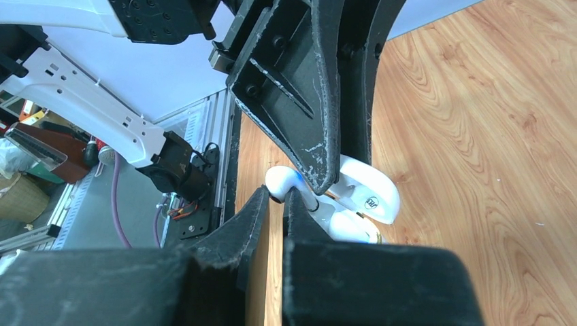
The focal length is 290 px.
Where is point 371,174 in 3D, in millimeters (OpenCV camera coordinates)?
(35, 6, 120)

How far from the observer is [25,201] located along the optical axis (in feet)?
8.669

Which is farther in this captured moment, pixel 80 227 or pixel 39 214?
pixel 39 214

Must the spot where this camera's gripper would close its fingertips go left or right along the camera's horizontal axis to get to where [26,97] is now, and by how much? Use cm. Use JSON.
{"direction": "left", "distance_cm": 30.7}

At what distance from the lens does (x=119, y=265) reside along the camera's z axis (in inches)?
1.30

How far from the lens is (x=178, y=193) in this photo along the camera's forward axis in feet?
1.767

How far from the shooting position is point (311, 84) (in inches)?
5.60

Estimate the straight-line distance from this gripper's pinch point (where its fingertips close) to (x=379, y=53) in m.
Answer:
0.099

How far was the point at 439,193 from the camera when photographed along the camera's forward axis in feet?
1.264

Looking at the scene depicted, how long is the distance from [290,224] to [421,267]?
64 millimetres

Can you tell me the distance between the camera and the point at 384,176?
120 mm

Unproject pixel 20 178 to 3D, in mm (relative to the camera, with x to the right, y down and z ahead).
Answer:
(-2436, 162, 2658)

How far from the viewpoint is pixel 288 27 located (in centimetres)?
15.0

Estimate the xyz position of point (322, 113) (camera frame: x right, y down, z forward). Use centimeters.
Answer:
(1.7, -2.2, 13.5)

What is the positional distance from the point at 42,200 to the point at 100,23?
333.9 centimetres

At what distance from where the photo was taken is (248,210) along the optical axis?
0.111 m

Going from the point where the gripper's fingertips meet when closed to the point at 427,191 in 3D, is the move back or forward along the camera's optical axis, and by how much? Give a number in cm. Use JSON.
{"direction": "forward", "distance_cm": 24.6}

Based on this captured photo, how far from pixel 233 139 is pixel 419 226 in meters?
0.418

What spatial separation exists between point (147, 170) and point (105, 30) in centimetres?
26.9

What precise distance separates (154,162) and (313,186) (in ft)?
1.285

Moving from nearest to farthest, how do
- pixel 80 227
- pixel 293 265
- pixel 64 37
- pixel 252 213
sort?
1. pixel 293 265
2. pixel 252 213
3. pixel 64 37
4. pixel 80 227

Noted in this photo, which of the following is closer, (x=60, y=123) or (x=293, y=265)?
(x=293, y=265)

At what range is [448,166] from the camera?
0.401 m

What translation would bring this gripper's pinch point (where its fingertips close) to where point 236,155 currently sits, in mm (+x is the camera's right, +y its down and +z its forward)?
(-97, -31, 465)

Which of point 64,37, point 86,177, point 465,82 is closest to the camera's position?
point 465,82

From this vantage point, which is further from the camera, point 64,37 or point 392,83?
point 64,37

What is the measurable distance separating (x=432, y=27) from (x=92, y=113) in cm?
60.4
